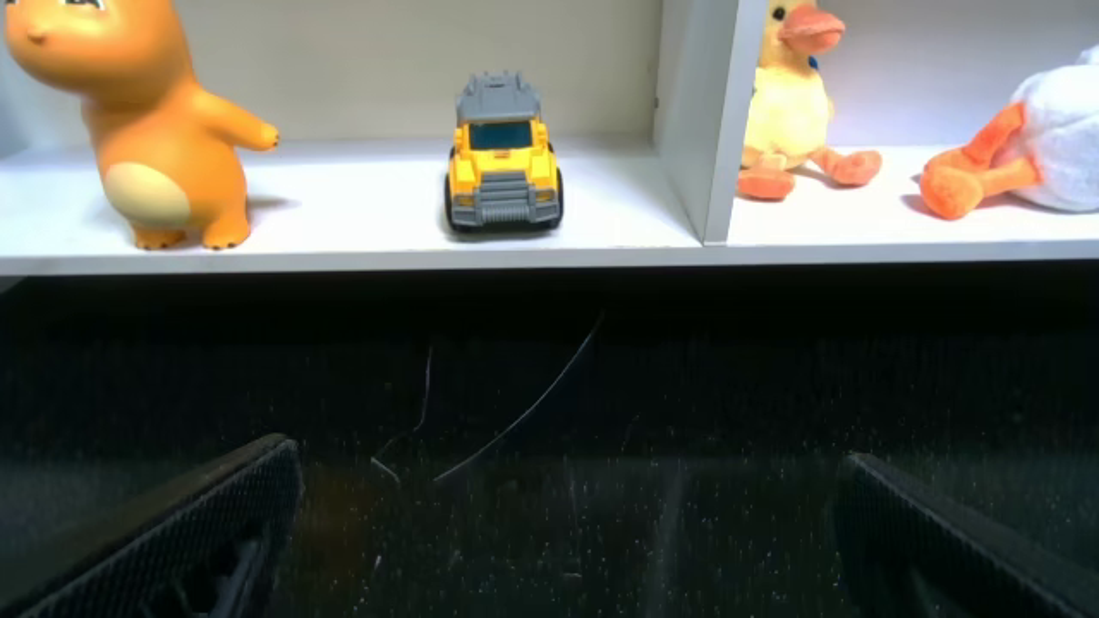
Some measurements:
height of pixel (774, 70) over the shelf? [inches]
2.5
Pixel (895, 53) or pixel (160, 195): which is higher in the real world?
pixel (895, 53)
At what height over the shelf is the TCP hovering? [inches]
2.3
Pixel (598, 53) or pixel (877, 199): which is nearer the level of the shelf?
pixel (877, 199)
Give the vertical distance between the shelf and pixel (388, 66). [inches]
2.1
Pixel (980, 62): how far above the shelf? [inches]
2.1
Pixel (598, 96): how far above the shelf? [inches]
1.1
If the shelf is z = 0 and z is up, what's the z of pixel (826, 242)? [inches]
0.0
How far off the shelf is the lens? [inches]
5.6
